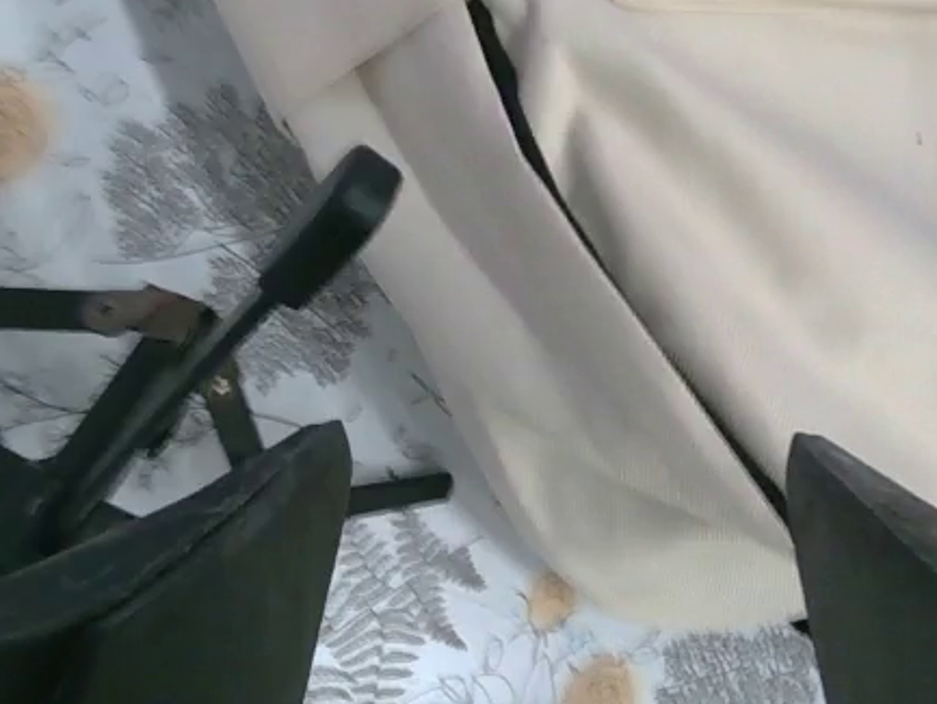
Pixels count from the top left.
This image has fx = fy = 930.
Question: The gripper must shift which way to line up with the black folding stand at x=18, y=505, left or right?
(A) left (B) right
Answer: (A)

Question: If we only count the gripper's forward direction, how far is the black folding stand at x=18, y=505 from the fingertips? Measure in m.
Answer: 0.012 metres

